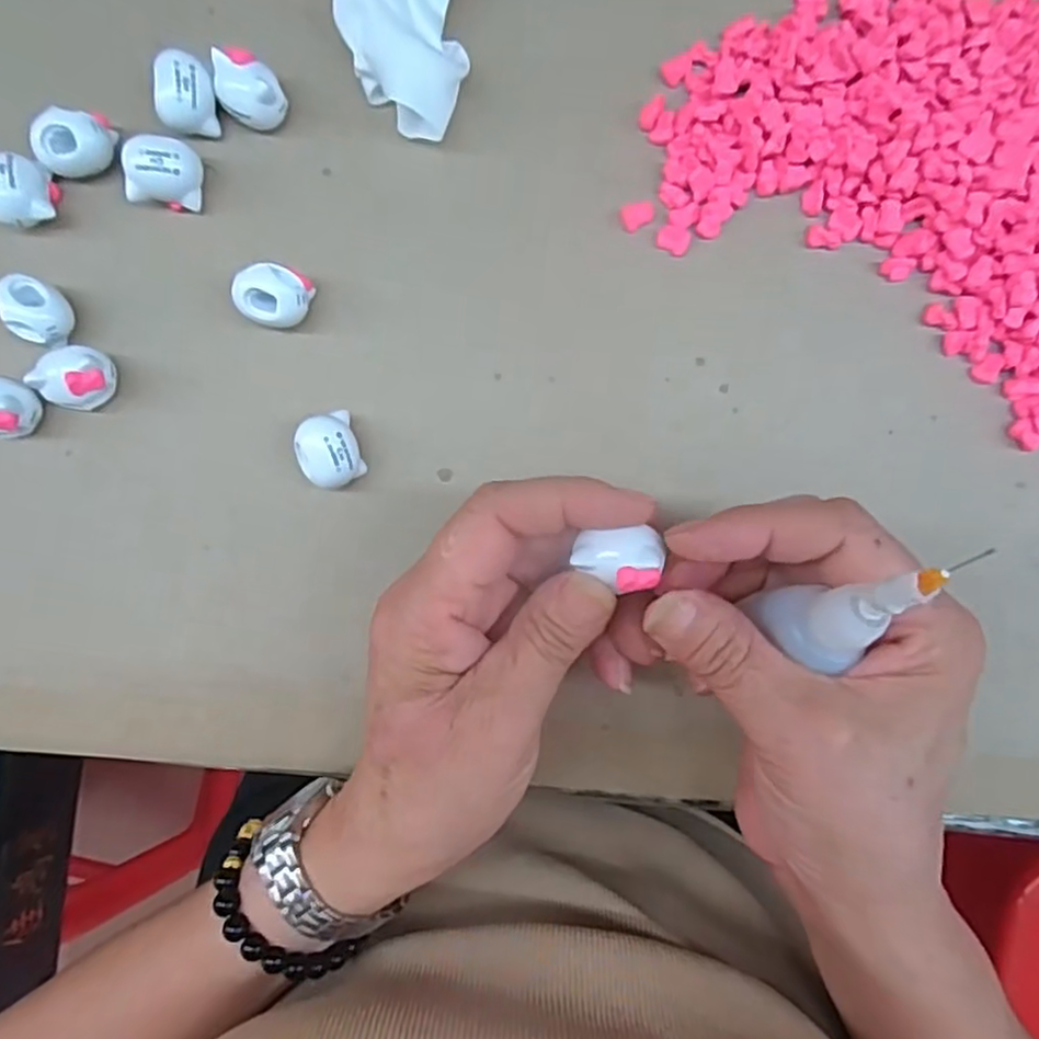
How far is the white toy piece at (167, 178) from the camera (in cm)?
26.3
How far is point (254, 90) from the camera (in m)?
0.26
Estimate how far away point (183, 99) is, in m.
0.26
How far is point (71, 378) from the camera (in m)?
0.25
